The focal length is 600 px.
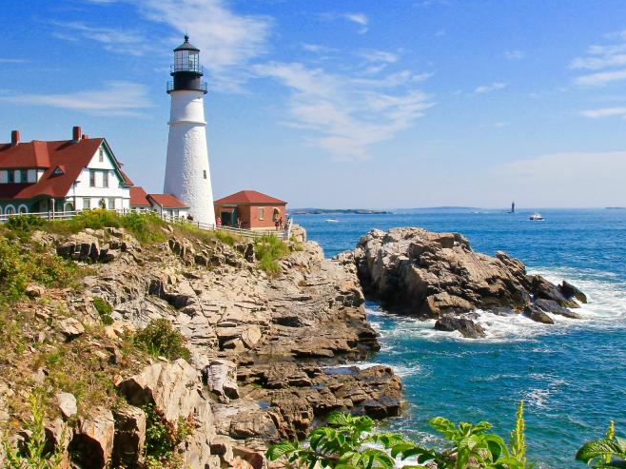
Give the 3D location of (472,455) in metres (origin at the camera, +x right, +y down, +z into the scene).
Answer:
(0.96, 1.34, 3.71)

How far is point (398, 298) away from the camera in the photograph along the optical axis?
164 ft

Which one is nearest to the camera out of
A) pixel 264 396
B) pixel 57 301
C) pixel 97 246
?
pixel 57 301

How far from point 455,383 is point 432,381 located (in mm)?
1050

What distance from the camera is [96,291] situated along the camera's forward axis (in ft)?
84.3

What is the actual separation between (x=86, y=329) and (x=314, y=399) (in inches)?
446

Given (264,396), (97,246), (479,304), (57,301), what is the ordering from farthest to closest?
(479,304)
(97,246)
(264,396)
(57,301)

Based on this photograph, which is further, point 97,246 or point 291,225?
point 291,225

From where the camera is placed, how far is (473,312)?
44989 millimetres

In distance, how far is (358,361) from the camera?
32584 millimetres

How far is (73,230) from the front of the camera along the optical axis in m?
30.7

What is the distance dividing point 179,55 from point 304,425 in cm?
3274

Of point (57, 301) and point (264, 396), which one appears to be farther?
point (264, 396)

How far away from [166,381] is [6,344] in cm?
393

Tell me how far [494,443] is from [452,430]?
0.81 ft

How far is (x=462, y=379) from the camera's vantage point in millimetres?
29935

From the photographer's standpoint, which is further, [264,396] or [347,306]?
[347,306]

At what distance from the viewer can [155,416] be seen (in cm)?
1406

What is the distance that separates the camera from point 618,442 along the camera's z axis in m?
2.83

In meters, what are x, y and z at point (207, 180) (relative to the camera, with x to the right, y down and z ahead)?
(-8.31, -4.24, 47.19)

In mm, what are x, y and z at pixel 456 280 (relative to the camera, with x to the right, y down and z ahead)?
(11215, 3630, 48386)

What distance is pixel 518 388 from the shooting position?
28573mm

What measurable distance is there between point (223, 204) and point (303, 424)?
124 ft
